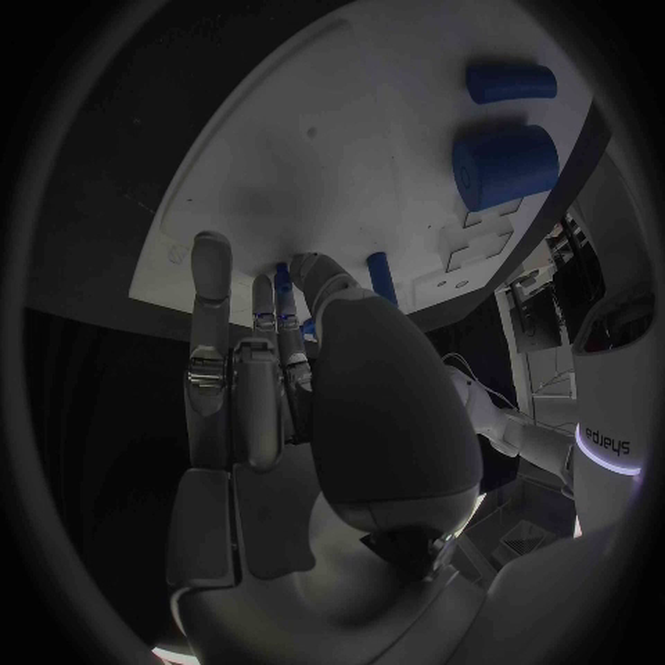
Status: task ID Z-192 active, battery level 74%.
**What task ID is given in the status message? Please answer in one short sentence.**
The task ID is Z-192.

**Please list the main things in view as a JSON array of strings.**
["robot hand", "white table", "blue cylinders", "robot body", "cables"]

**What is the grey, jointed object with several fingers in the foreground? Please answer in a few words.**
A robotic hand

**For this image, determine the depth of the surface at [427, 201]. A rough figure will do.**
~4 inches

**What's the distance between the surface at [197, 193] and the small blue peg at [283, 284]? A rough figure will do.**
~3 inches

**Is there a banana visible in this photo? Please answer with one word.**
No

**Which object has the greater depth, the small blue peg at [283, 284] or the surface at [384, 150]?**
the small blue peg at [283, 284]

